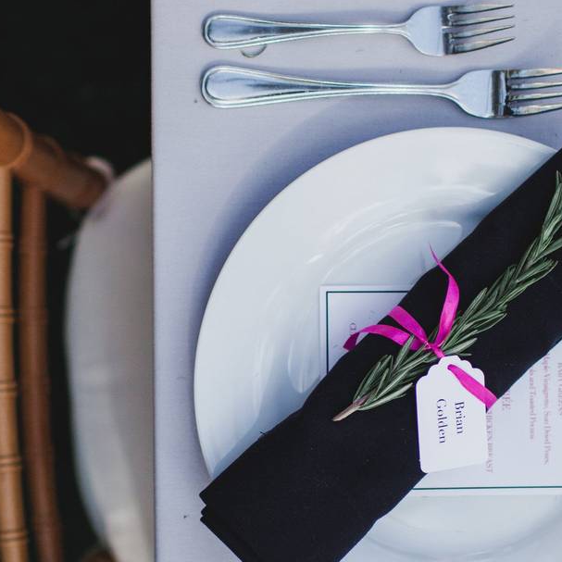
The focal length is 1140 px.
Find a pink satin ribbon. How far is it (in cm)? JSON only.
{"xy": [423, 339], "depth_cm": 57.9}
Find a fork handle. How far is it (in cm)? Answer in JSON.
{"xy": [293, 88], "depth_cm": 61.9}
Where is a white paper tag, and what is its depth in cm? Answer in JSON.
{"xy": [450, 418], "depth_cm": 57.9}
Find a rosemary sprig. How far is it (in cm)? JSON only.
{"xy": [477, 312], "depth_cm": 57.5}
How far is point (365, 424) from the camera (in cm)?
57.9
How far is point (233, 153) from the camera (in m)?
0.623
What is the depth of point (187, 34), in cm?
62.4
